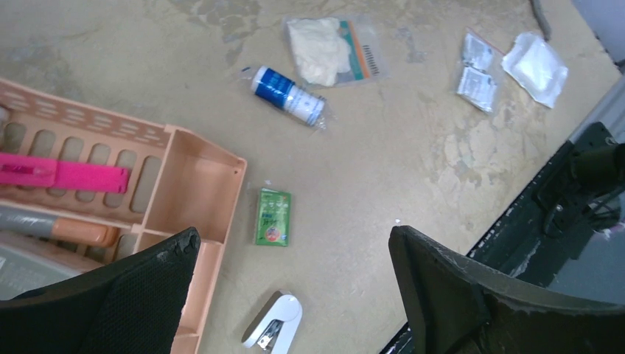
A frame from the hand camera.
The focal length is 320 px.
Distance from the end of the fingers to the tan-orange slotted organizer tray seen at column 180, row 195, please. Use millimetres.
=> 217 mm
